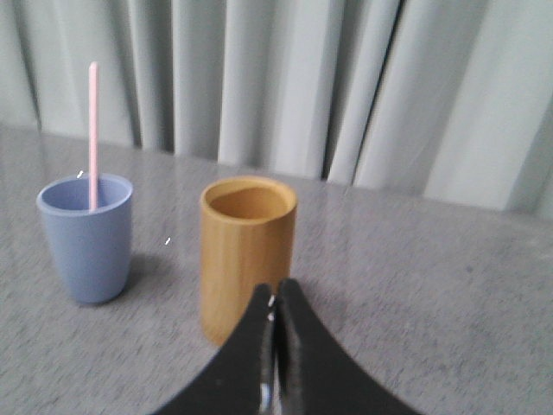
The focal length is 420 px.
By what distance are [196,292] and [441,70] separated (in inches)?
18.73

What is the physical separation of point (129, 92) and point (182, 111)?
11.1 centimetres

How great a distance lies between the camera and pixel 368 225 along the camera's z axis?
586 millimetres

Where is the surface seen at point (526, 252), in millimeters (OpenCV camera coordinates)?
(327, 70, 555)

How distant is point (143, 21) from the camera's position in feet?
2.262

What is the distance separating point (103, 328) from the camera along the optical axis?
1.245 ft

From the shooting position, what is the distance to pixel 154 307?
0.409m

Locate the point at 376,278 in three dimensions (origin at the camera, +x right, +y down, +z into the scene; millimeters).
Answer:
(114, 91, 477)

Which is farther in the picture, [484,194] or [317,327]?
[484,194]

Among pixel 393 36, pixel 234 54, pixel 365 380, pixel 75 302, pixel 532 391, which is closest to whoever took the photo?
pixel 365 380

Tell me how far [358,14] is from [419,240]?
13.29 inches

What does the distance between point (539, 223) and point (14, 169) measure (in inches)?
31.35

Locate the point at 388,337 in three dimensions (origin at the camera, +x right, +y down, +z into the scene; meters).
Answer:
(0.106, 0.129, 0.396)

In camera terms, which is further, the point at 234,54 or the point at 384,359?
the point at 234,54

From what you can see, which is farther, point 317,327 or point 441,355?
point 441,355

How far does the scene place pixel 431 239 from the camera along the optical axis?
1.853 feet

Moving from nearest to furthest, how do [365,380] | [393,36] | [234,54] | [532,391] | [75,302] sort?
1. [365,380]
2. [532,391]
3. [75,302]
4. [393,36]
5. [234,54]

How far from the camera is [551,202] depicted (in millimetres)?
678

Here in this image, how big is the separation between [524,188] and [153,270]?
0.557 m

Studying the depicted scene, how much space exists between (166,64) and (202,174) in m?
0.212

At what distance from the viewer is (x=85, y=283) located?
1.274 feet

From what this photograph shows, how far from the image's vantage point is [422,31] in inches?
23.29

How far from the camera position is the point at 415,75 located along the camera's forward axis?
0.620 meters
